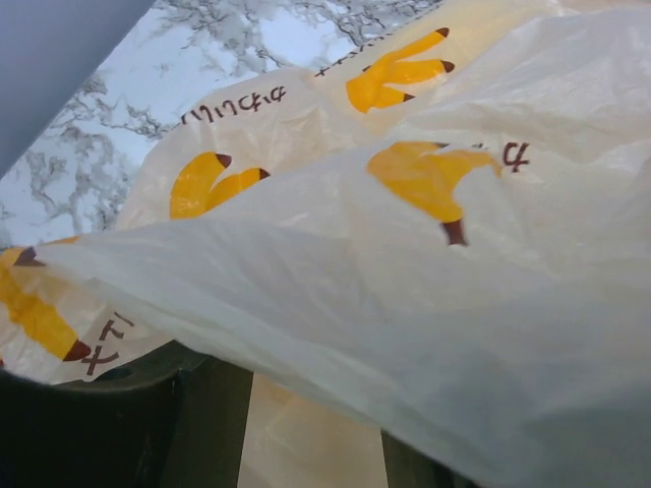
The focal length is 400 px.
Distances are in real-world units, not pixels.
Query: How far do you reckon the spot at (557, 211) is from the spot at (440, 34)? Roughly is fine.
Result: Approx. 11cm.
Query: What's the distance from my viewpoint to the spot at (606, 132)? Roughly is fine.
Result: Approx. 16cm.
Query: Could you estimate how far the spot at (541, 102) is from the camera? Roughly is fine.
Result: Approx. 17cm.
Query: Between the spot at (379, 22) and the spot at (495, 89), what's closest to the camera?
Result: The spot at (495, 89).
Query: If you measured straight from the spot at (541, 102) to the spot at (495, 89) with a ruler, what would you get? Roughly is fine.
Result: Approx. 2cm.
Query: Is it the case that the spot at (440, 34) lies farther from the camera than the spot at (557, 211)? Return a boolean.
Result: True
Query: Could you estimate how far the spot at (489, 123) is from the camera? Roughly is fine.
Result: Approx. 17cm.
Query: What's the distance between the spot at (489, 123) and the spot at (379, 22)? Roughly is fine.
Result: Approx. 18cm.
